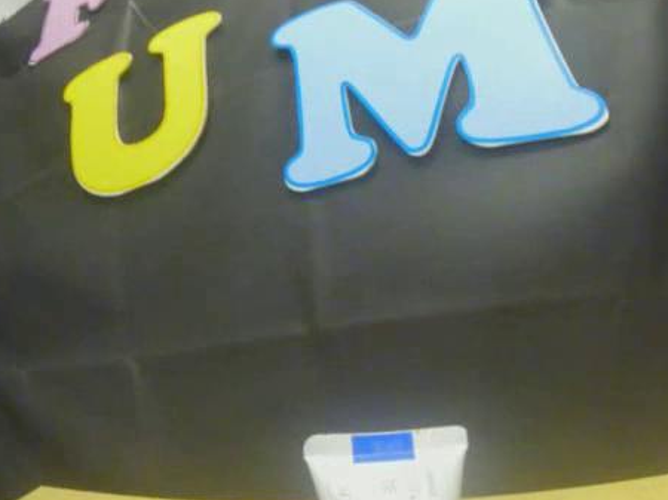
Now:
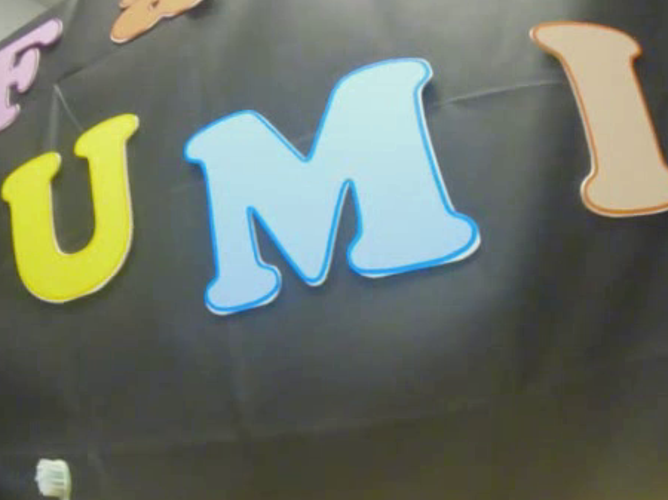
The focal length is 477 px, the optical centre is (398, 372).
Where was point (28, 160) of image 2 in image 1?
[96, 63]
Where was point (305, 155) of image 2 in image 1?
[408, 34]
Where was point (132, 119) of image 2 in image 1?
[214, 16]
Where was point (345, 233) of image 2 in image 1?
[454, 102]
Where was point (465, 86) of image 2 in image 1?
out of view
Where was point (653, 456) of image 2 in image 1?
out of view
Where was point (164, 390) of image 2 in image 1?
[226, 280]
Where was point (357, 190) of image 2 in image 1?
[468, 64]
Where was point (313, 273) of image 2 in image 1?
[416, 142]
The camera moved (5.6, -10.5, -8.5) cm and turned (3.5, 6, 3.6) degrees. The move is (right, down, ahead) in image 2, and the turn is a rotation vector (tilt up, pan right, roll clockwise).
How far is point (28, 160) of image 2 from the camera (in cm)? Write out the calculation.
Match in image 1: (96, 63)
Lens distortion: too large to triangulate
Depth: about 57.8 cm
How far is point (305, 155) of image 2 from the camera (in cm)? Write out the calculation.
Match in image 1: (408, 34)
Lens distortion: too large to triangulate
Depth: about 52.5 cm
